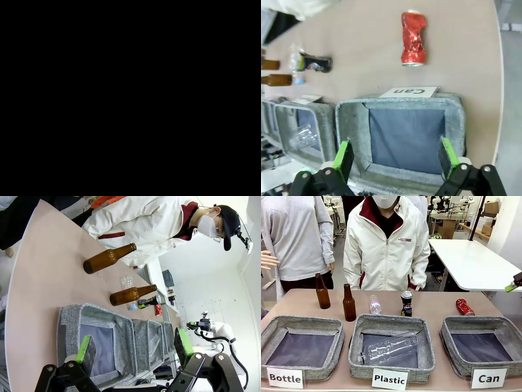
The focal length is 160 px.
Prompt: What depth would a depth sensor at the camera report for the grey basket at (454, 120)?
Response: 12.5 inches

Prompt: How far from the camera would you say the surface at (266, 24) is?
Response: 26.6 inches

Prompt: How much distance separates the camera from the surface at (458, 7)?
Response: 12.2 inches

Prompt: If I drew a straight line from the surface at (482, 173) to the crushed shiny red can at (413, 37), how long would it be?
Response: 11.7 inches

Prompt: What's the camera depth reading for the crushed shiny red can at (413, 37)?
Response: 12.7 inches

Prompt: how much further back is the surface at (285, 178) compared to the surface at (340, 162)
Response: 24.1 inches

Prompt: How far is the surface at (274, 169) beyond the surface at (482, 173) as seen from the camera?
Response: 24.3 inches

